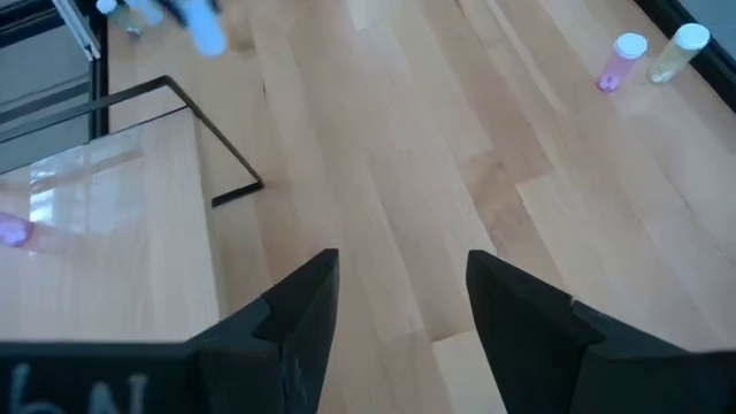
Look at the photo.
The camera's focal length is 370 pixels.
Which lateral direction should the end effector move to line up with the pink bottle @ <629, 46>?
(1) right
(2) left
1
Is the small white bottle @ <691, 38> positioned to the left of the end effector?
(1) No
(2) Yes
1
